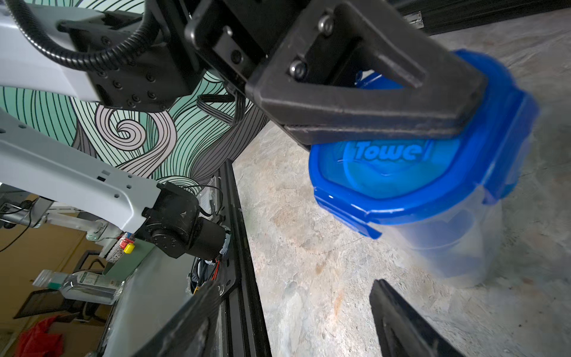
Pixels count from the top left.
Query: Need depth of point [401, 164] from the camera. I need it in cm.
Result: approximately 7.9 centimetres
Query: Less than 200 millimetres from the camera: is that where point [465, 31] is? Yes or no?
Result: no
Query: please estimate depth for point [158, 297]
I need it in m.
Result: approximately 0.475 metres
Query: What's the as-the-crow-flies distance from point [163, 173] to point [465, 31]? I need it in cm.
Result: approximately 73.4 centimetres
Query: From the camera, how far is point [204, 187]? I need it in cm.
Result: approximately 63.0 centimetres
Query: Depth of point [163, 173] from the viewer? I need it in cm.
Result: approximately 60.4 centimetres
